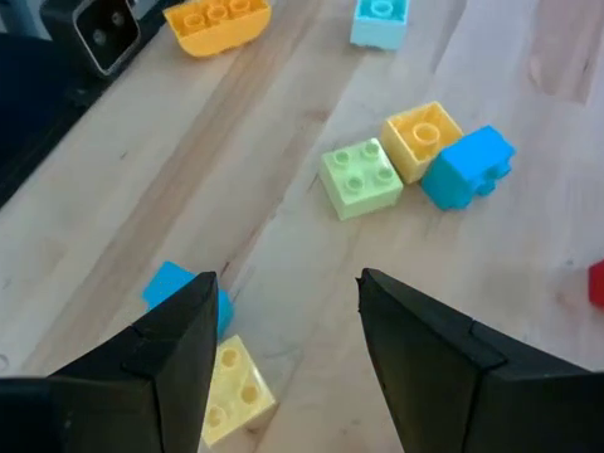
Q: If a gripper meant to grasp the rightmost of the orange curved block at (x=214, y=24) or the blue block at (x=471, y=164) in the image slipped onto the other one, which did it end up grasping?
Options: the orange curved block | the blue block
A: the orange curved block
Q: If the image were flipped so that left becomes right, which side of the green block at (x=359, y=178) would the orange curved block at (x=214, y=24) be on, right or left?
Options: right | left
A: right
Q: If the blue block at (x=471, y=164) should be pushed toward the green block at (x=359, y=178), do the fingers go on its right or left side in the camera image?
Options: right | left
A: right
Q: Viewed in portrait after a clockwise quarter-turn, does the yellow block at (x=420, y=131) lie toward the bottom or top?
Options: bottom | top
A: bottom
Q: In top-left-origin pixel coordinates, is the y of the yellow block at (x=420, y=131) minus the y of the orange curved block at (x=214, y=24) positive or negative?
Options: positive | negative
A: positive
